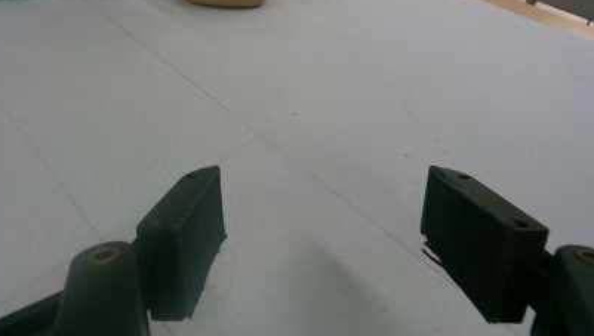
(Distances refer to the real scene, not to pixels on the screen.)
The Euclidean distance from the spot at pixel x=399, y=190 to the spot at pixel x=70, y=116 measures 185 millimeters.
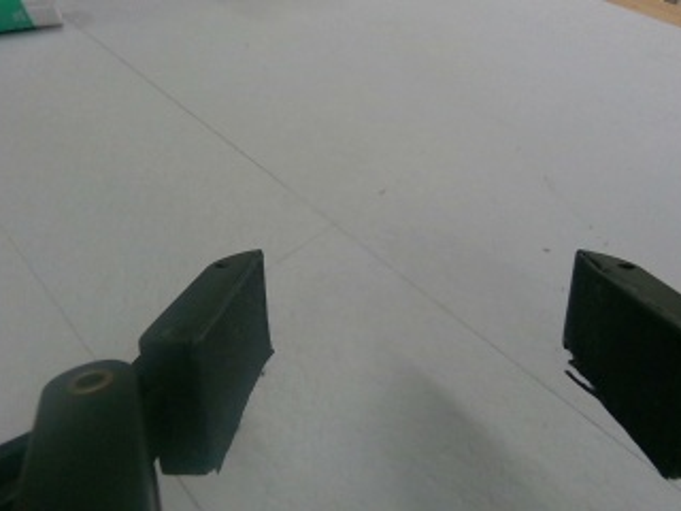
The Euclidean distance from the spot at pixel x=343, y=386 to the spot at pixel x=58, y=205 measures 137 millimeters.
